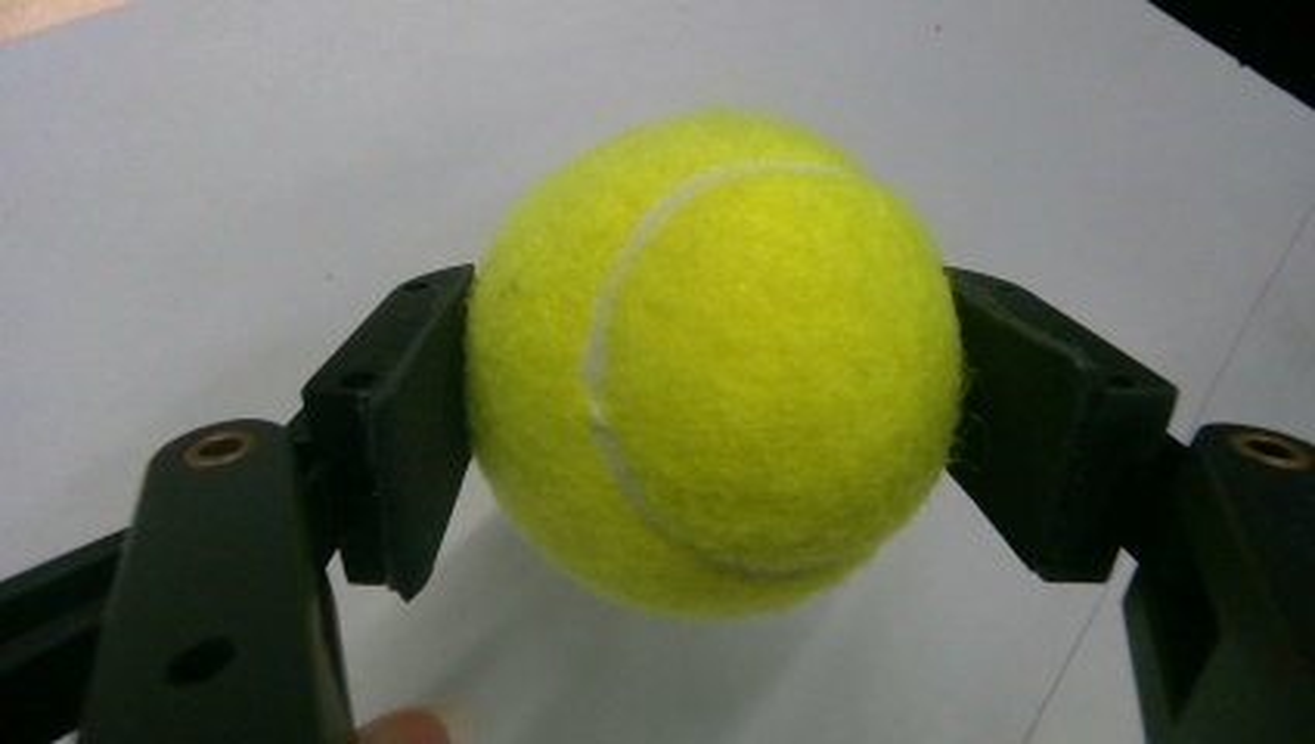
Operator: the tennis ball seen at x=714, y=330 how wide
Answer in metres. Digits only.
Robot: 0.068
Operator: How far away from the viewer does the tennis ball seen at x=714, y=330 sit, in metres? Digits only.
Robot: 0.079
